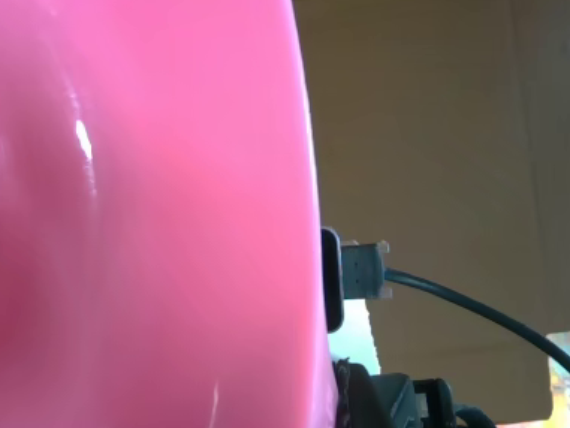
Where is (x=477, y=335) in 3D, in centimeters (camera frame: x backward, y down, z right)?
(-82.1, 21.5, 33.9)

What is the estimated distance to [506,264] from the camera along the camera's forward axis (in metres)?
0.79

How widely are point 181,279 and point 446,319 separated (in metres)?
0.85

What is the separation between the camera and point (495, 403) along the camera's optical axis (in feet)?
2.73

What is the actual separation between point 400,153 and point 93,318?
795 mm

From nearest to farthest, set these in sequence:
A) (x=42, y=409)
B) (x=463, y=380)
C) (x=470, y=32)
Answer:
1. (x=42, y=409)
2. (x=470, y=32)
3. (x=463, y=380)

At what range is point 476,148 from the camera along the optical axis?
0.78 meters

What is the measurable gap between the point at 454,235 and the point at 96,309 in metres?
0.81

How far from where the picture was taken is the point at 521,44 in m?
0.74

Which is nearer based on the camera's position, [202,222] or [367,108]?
[202,222]

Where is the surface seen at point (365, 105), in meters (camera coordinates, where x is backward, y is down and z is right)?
(-0.814, -0.184, 0.138)

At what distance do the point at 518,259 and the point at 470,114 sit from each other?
0.26 meters

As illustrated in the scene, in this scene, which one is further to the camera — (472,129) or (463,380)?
(463,380)

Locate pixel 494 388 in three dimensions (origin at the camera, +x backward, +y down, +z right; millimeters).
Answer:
(-829, 311, 374)

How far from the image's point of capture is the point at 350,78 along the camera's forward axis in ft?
2.67

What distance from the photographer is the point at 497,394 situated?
2.722ft

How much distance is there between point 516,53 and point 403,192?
0.955 ft

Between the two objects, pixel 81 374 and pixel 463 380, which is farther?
pixel 463 380

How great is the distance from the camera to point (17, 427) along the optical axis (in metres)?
0.05

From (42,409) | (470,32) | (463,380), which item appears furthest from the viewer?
(463,380)

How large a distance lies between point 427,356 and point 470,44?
0.54 m

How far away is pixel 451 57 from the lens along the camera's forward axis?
2.537 ft

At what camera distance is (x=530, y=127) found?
29.93 inches
